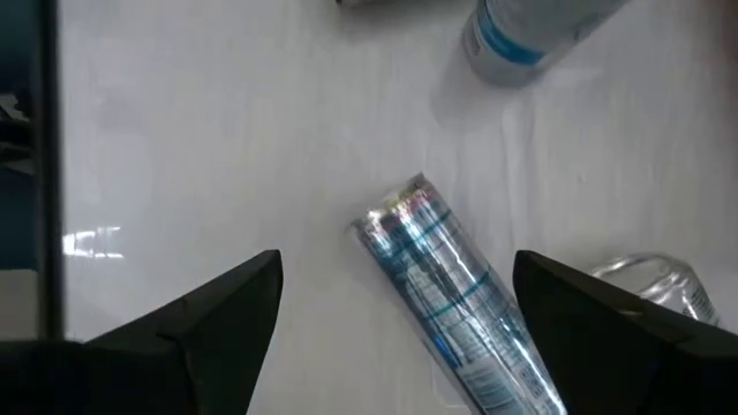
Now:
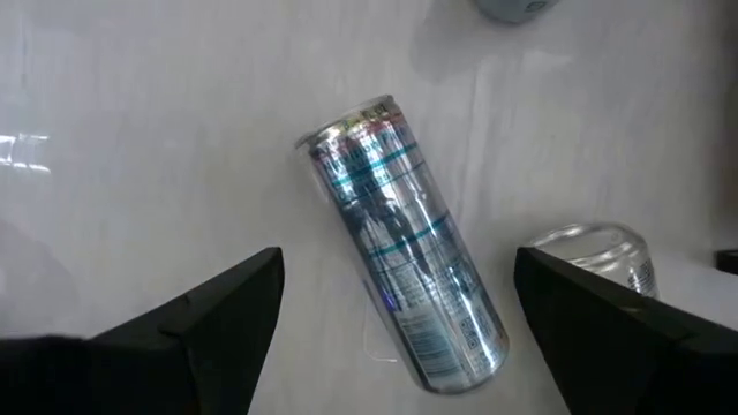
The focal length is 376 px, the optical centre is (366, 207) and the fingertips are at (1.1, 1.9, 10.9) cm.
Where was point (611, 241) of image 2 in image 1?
[659, 272]
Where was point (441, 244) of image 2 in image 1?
[489, 299]
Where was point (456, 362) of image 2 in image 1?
[524, 412]
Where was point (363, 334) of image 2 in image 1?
[433, 391]
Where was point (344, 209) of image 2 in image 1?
[395, 279]
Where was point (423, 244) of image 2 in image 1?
[472, 302]
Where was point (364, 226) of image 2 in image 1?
[415, 293]
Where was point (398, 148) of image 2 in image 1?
[435, 219]
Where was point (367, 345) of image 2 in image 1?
[438, 399]
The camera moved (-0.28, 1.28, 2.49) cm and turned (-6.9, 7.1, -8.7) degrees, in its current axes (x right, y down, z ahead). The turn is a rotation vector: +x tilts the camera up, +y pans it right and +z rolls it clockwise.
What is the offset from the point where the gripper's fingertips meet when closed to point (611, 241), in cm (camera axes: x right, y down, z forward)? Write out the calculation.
Match in image 1: (659, 272)
Lens distortion: small
Corrected for the turn = (659, 272) rotated by (6.9, -7.1, 8.7) degrees = (578, 259)
Disparity in x = 578 − 611 = -33 px
Pixels from centre = 578 − 366 = 212 px
Depth = (focal length × move right − pixels from centre × move ahead) ÷ disparity = (376 × (-0.28) − 212 × 2.49) ÷ (-33) = (-105.28 − 527.88) ÷ (-33) = -633.16 ÷ (-33) = 19.2 cm
Right of the camera ≈ 12.7 cm
Down from the camera ≈ 1.8 cm
From the fingertips = (right, down, depth) − fingertips = (12.7, 1.8, 19.2) − (1.1, 1.9, 10.9) = (11.6, -0.1, 8.3) cm
Between the fingers? no
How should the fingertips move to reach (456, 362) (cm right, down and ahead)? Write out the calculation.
Match in image 1: (524, 412)
Lens distortion: small
Corrected for the turn = (524, 412) rotated by (6.9, -7.1, 8.7) degrees = (439, 366)
Disparity in x = 439 − 456 = -17 px
Pixels from centre = 439 − 366 = 73 px
Depth = (focal length × move right − pixels from centre × move ahead) ÷ disparity = (376 × (-0.28) − 73 × 2.49) ÷ (-17) = (-105.28 − 181.77) ÷ (-17) = -287.05 ÷ (-17) = 16.9 cm
Right of the camera = (x − centre x) × depth ÷ focal length = (456 − 366) × 16.9 ÷ 376 = 4.0 cm
Down from the camera = (y − centre y) × depth ÷ focal length = (362 − 207) × 16.9 ÷ 376 = 7.0 cm
From the fingertips = (right, down, depth) − fingertips = (4.0, 7.0, 16.9) − (1.1, 1.9, 10.9) = (2.9, 5.1, 6.0) cm
Between the fingers? no
